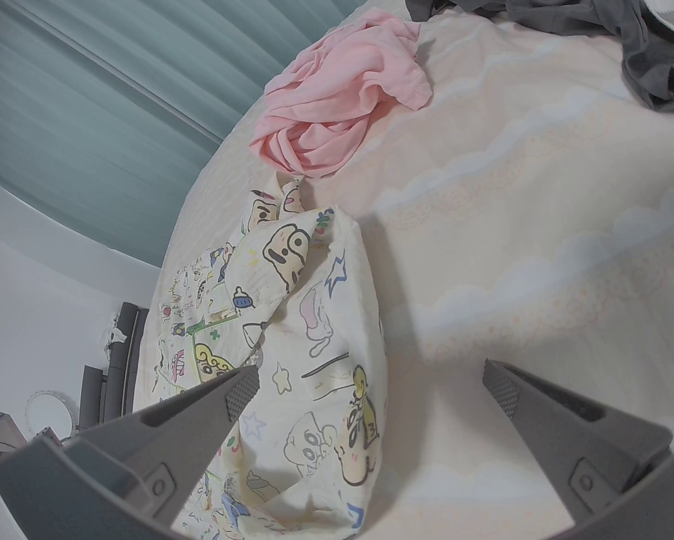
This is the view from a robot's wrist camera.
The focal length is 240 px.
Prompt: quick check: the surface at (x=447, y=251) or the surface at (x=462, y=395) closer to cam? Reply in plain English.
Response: Looks like the surface at (x=462, y=395).

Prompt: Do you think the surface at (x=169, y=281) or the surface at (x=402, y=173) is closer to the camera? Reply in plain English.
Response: The closer one is the surface at (x=402, y=173).

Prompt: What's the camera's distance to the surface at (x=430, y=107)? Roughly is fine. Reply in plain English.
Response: Close to 6 inches.

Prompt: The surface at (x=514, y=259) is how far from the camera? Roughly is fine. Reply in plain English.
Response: Close to 3 inches.

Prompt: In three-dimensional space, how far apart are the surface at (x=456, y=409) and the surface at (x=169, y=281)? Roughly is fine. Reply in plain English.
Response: ~33 inches

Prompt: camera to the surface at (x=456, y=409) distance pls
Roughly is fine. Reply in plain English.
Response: Roughly 3 inches from the viewpoint.

